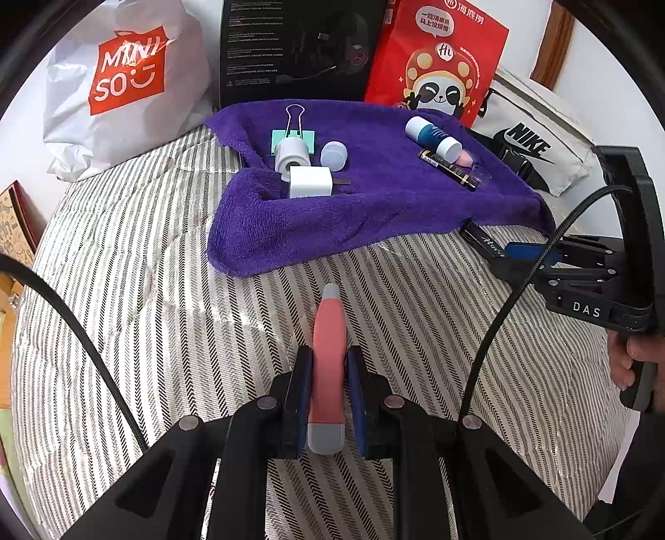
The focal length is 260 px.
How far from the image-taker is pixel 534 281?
13.7 cm

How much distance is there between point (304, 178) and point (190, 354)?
0.129 metres

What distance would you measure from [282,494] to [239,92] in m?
0.392

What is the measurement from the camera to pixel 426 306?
0.156 meters

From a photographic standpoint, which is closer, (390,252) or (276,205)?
(276,205)

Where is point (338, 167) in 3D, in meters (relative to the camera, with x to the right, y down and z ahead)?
(0.009, -0.107, 0.208)

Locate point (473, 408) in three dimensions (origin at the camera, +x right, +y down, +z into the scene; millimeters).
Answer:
(86, 71, 120)

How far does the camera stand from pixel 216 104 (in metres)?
0.249

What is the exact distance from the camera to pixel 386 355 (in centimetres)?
13.4

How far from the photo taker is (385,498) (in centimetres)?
9.0

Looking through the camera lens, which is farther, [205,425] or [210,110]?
[210,110]

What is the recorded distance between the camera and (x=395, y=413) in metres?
0.072

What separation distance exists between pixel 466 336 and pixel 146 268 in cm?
21.9

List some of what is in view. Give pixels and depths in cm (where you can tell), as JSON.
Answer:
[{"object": "Nike bag", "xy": [536, 150]}, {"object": "tape roll", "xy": [291, 156], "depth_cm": 17.5}, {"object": "black box", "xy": [299, 46]}, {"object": "red panda bag", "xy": [437, 62]}, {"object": "teal binder clip", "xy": [293, 133]}, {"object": "blue-white bottle", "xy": [432, 135], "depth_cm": 25.7}]

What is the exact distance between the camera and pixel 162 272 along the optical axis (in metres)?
0.141

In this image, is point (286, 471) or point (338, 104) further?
point (338, 104)

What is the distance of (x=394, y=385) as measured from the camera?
0.125m

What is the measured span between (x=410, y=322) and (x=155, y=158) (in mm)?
303
